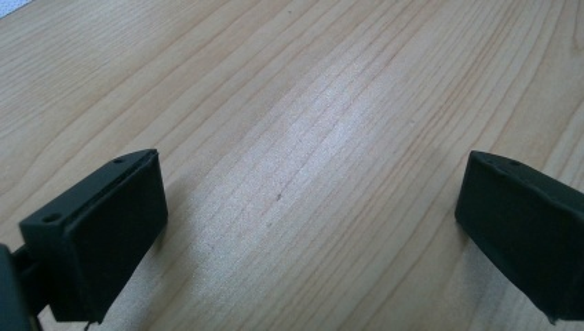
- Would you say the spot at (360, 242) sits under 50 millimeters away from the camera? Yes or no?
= No
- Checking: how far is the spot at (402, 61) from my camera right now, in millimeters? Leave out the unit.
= 122
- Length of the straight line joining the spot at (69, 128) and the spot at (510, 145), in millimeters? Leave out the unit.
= 161
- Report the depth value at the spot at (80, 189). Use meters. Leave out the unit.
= 0.062
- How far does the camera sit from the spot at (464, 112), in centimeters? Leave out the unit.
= 11.3
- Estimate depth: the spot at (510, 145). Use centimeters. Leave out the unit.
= 10.8
